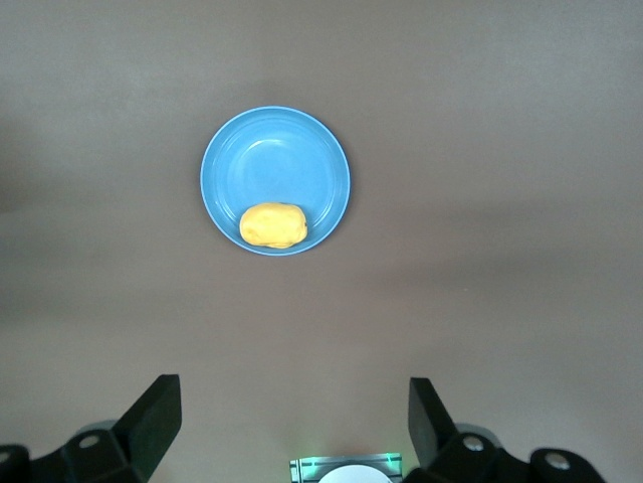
camera depth of the blue plate at <273, 153> (m)	0.526
the potato at <275, 225> aperture needed (m)	0.058
the potato at <275, 225> length (m)	0.087
depth of the potato at <275, 225> (m)	0.504
